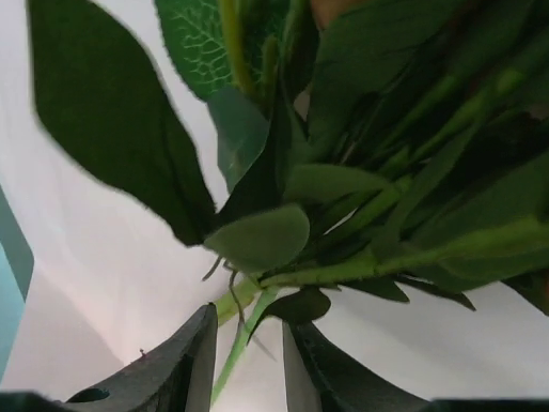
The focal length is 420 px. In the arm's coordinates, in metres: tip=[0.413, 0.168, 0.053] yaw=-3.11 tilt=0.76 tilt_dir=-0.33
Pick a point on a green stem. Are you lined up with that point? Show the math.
Green stem: pixel (233, 36)
Spot straight below the gripper: (298, 274)
Offset right in the image ≈ 0.010 m, after correcting for the viewing angle (in raw pixels, the point is left of the landing spot)
Offset up in the image ≈ 0.091 m
Image right, in the arm's axes = (cos(yaw), sin(yaw)) = (cos(-3.11), sin(-3.11)) = (-1.000, -0.032)
Image up, in the arm's axes = (-sin(yaw), cos(yaw)) = (0.032, -1.000)
Move = offset right · image right + offset up · image up = 0.010 · (-1.000, -0.032) + 0.091 · (0.032, -1.000) = (-0.007, -0.091) m
New position = tip + move = (0.413, 0.168) + (-0.007, -0.091) = (0.406, 0.077) m
Length of the move = √((-0.007)² + (-0.091)²) = 0.091 m
Lined up (within 0.02 m)? 0.091 ≥ 0.02, so no
